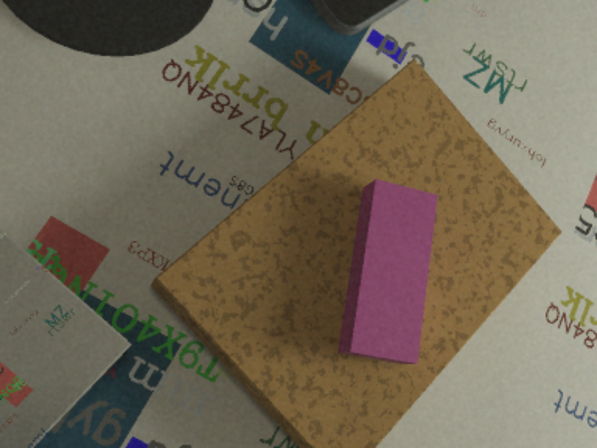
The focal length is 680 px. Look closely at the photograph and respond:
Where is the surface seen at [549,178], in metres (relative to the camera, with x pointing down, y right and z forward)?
(-0.024, 0.134, 0.352)

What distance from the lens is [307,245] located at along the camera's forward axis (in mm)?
281

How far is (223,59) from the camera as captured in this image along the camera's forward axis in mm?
316

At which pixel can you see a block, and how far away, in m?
[389, 274], 0.271 m

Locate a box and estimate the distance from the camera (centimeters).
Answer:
(303, 263), 27.9 centimeters

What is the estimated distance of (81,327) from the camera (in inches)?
9.15

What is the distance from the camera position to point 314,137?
321mm

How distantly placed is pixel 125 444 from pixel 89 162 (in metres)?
0.115

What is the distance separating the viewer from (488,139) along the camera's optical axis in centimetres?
34.6

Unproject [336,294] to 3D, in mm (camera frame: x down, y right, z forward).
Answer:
(29, 16, 280)

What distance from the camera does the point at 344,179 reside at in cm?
29.1

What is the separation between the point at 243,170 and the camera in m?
0.309

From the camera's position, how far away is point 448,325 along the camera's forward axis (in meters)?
0.290
